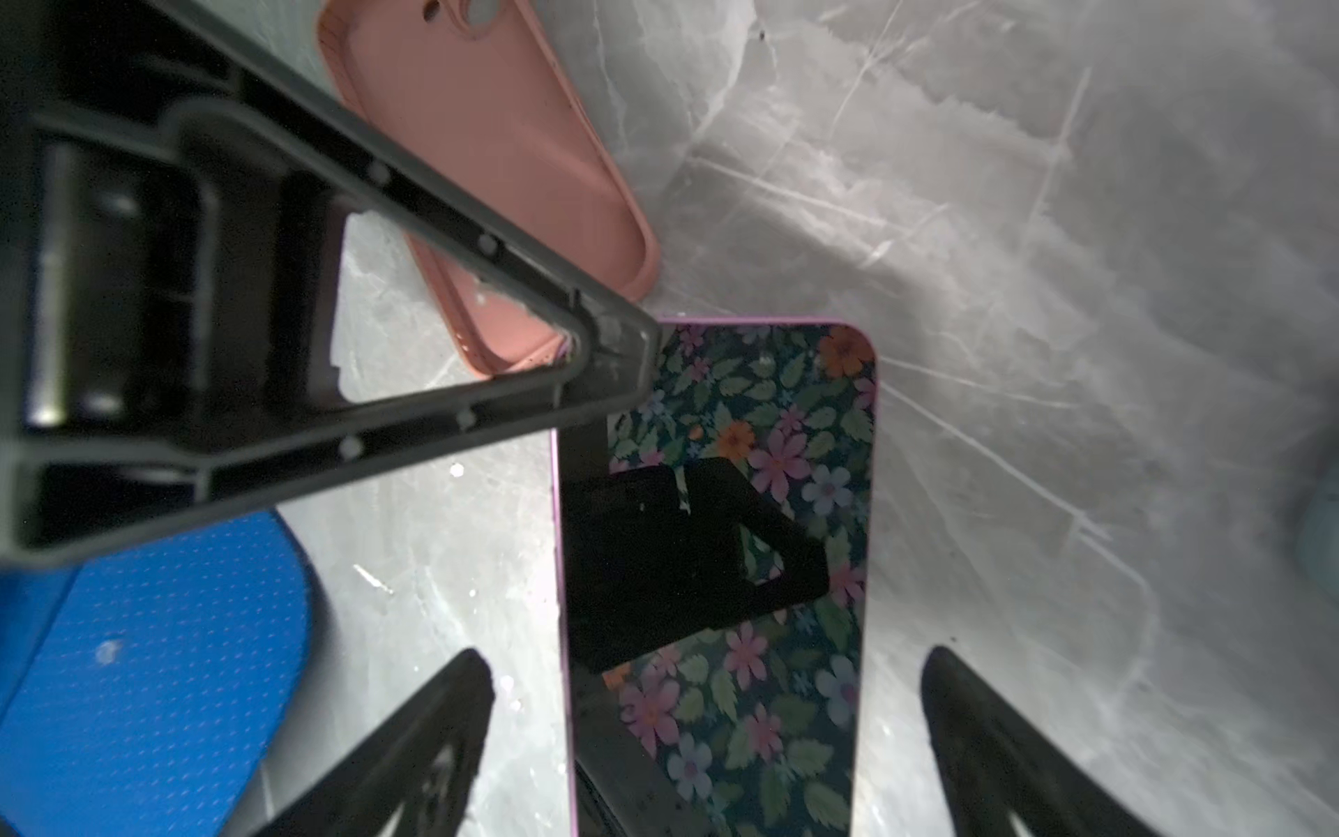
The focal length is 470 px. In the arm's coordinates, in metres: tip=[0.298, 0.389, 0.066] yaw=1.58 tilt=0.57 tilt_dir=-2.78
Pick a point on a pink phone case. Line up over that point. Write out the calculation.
Pink phone case: at (462, 88)
Going straight down, the gripper lands at: (717, 620)
Offset right in the image ≈ -0.094 m
Offset up in the image ≈ 0.161 m
Image right, in the arm's axes = (cos(yaw), sin(yaw)) = (cos(1.58), sin(1.58)) = (-0.009, 1.000)
Image up, in the arm's axes = (-sin(yaw), cos(yaw)) = (-1.000, -0.009)
Move = offset right × image right + offset up × image up = -0.094 × (-0.009, 1.000) + 0.161 × (-1.000, -0.009) = (-0.160, -0.095) m
Goal = tip + move = (0.298, 0.389) + (-0.160, -0.095) = (0.138, 0.294) m
Length of the move = √((-0.160)² + (-0.095)²) = 0.186 m
Lined up already (within 0.02 m)? 0.186 ≥ 0.02, so no
